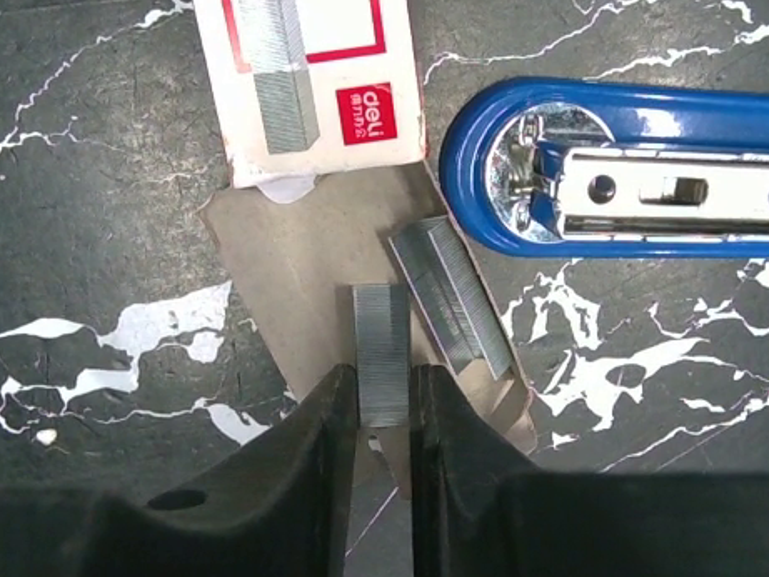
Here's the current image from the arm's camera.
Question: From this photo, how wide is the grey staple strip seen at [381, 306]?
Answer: I'd put it at 1.2 centimetres.

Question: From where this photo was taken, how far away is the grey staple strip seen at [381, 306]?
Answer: Close to 14.5 centimetres.

